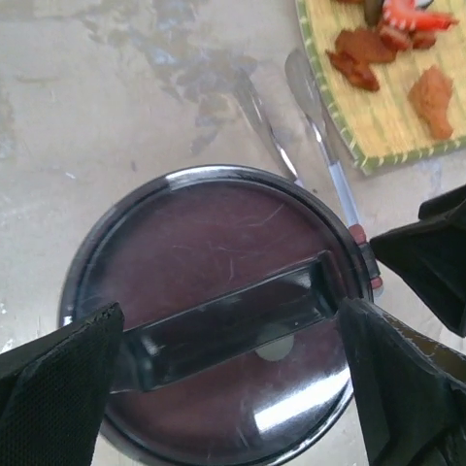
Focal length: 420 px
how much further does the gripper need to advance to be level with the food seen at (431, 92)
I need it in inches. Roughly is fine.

Approx. 11 in

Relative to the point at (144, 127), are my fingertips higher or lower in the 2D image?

Lower

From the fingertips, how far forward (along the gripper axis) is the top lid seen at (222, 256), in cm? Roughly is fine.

Approx. 4 cm

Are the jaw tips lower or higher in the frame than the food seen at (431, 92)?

Lower

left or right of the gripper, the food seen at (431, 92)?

Right

